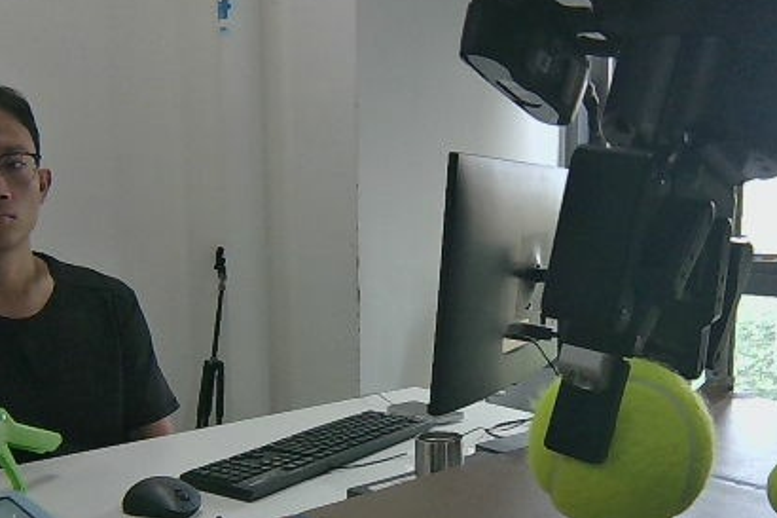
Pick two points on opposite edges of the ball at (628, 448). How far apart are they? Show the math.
Actual size: about 6.6 cm
Edge pixels: (534, 475), (711, 426)
Size in the image = sqrt((711 - 534)^2 + (475 - 426)^2) = 184 px
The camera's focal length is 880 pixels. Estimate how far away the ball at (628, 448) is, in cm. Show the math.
Depth = focal length * actual size / size in the image = 880 * 6.6 / 184 = 31.6 cm
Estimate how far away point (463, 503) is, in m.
0.864
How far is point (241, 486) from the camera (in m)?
1.179
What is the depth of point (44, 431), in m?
1.255
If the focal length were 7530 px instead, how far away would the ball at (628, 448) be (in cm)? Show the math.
Depth = focal length * actual size / size in the image = 7530 * 6.6 / 184 = 270.1 cm
